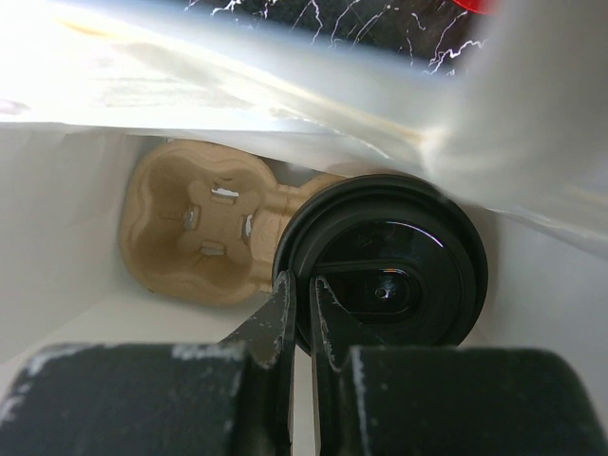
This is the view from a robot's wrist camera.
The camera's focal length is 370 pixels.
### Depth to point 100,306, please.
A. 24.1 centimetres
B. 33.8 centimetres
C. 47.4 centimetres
A.

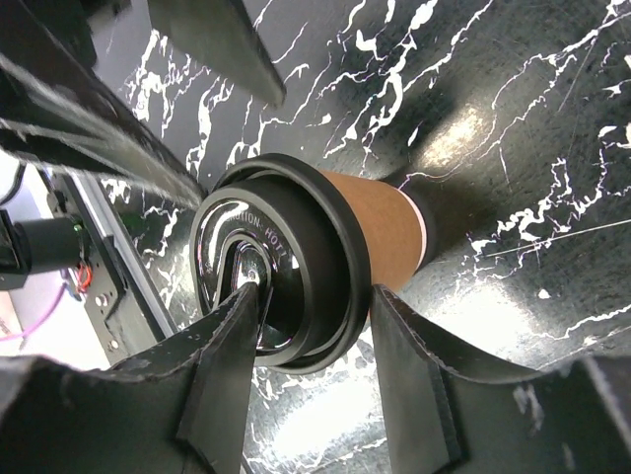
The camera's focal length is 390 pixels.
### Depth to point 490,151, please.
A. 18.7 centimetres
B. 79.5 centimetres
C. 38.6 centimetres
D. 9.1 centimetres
A.

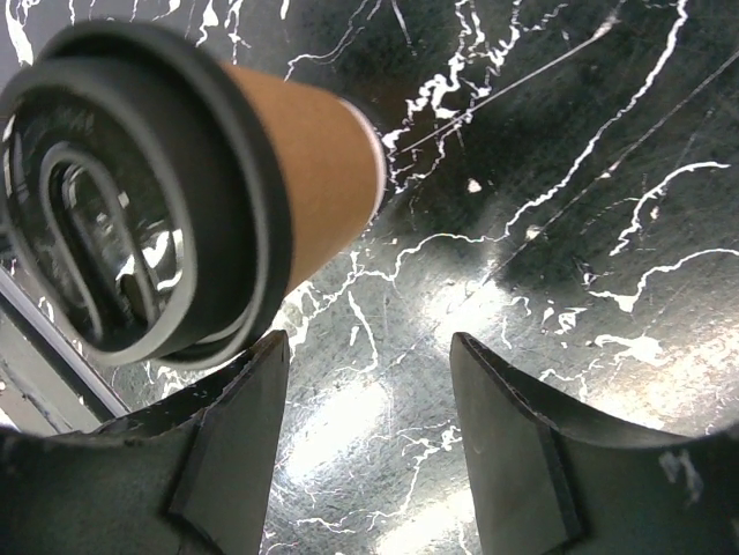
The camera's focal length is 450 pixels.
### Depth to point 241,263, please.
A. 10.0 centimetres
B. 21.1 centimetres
A.

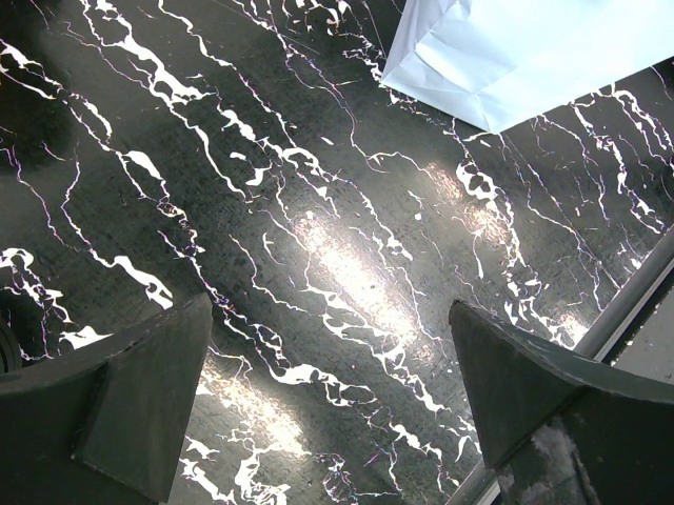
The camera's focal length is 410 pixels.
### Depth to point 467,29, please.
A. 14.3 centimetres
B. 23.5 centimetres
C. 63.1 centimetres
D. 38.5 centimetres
B.

